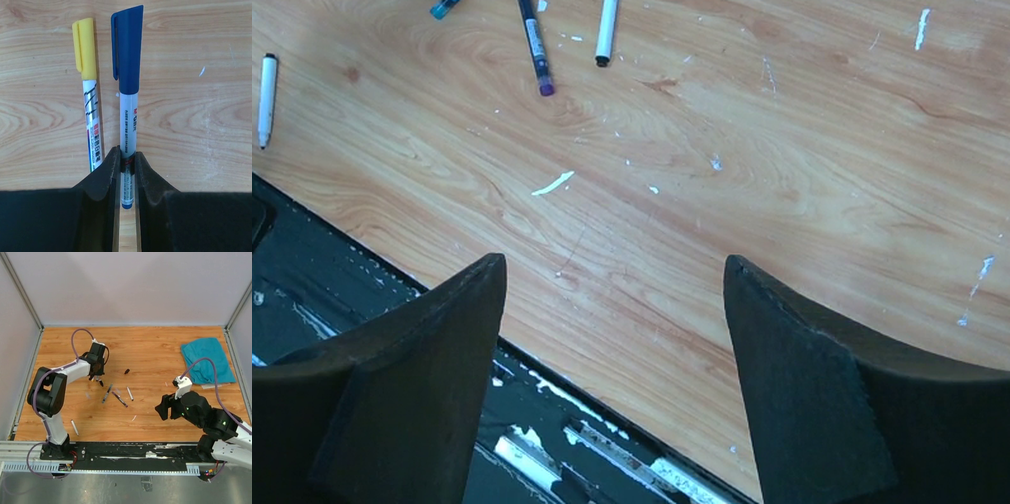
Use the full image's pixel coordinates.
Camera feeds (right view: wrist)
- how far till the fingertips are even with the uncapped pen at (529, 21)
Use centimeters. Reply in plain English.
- The gripper's remaining advance to be level with the uncapped pen at (529, 21) is 24.9 centimeters.
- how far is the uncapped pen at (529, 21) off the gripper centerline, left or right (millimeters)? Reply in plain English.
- With respect to the gripper tips, the lateral displacement of the uncapped pen at (529, 21) is 58 millimeters left.
